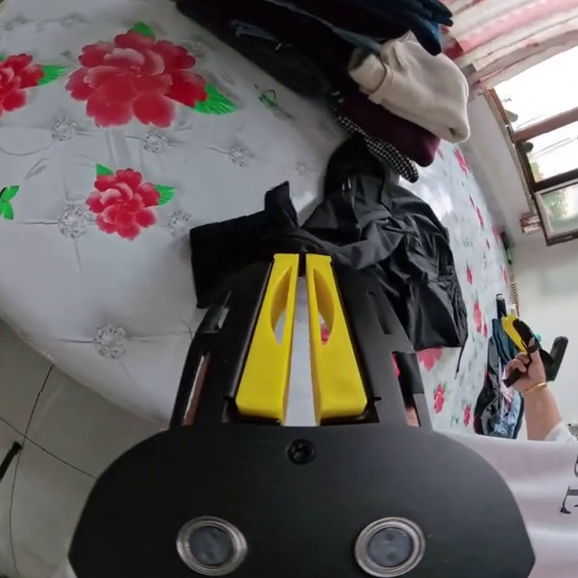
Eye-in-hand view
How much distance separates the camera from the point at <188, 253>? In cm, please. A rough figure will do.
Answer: About 27 cm
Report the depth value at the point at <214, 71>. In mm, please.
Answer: About 307 mm
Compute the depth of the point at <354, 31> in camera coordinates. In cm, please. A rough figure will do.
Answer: About 27 cm
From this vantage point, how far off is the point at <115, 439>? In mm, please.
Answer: About 195 mm
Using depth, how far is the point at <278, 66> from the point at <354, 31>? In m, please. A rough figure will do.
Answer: About 0.16 m
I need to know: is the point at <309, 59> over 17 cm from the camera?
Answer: Yes
